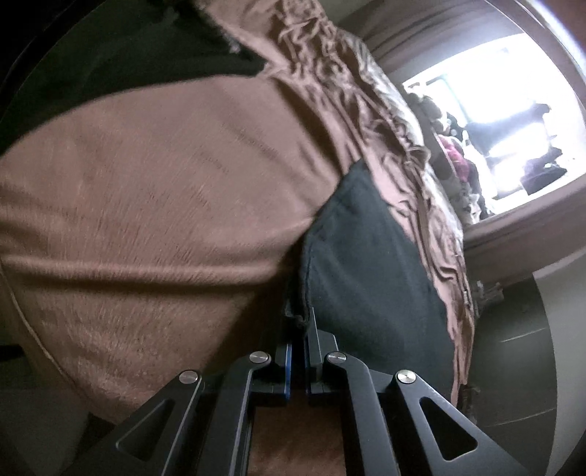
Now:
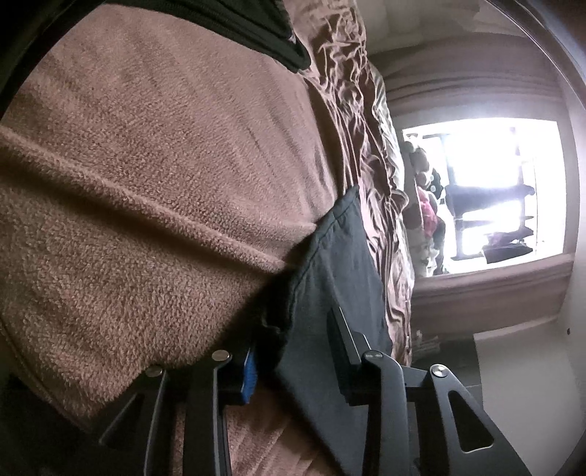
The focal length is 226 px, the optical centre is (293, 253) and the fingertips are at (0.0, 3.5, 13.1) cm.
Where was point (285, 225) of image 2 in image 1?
[273, 233]
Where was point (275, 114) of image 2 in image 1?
[239, 131]
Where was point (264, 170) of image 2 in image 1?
[239, 191]
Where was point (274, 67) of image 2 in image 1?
[229, 84]
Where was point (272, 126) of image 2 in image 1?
[238, 145]
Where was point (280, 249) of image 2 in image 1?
[271, 258]
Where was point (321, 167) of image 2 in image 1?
[310, 158]
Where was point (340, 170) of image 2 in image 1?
[335, 151]
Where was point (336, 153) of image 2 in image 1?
[324, 137]
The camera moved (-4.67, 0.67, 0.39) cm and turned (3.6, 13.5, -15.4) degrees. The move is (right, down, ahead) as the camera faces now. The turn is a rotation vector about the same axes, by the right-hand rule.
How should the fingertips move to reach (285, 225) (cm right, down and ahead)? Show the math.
In image 1: (273, 233)
Lens distortion: small
With the camera's turn undone = (273, 233) rotated by (-3.6, -13.5, 15.4) degrees = (223, 234)
Shift in x = 223 − 285 = -62 px
Pixels from centre = 223 − 293 = -70 px
Depth = (focal length × move right − pixels from centre × move ahead) ÷ shift = (226 × (-4.67) − (-70) × 0.39) ÷ (-62) = (-1055.42 − (-27.3)) ÷ (-62) = -1028.12 ÷ (-62) = 16.6 cm
Right of the camera = (x − centre x) × depth ÷ focal length = (285 − 293) × 16.6 ÷ 226 = -0.6 cm
Down from the camera = (y − centre y) × depth ÷ focal length = (225 − 253) × 16.6 ÷ 226 = -2.1 cm
Offset = (right, down, depth) − fingertips = (-0.6, -2.1, 16.6) − (0.0, 3.5, 13.1) = (-0.6, -5.6, 3.5) cm
Between the fingers? no
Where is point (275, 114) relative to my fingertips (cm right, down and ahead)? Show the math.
In image 1: (239, 131)
Lens distortion: significant, but it mostly cancels in the depth
With the camera's turn undone = (239, 131) rotated by (-3.6, -13.5, 15.4) degrees = (217, 124)
Shift in x = 217 − 275 = -58 px
Pixels from centre = 217 − 293 = -76 px
Depth = (focal length × move right − pixels from centre × move ahead) ÷ shift = (226 × (-4.67) − (-76) × 0.39) ÷ (-58) = (-1055.42 − (-29.64)) ÷ (-58) = -1025.78 ÷ (-58) = 17.7 cm
Right of the camera ≈ -1.7 cm
Down from the camera ≈ -12.6 cm
Offset = (right, down, depth) − fingertips = (-1.7, -12.6, 17.7) − (0.0, 3.5, 13.1) = (-1.7, -16.1, 4.6) cm
Between the fingers? no
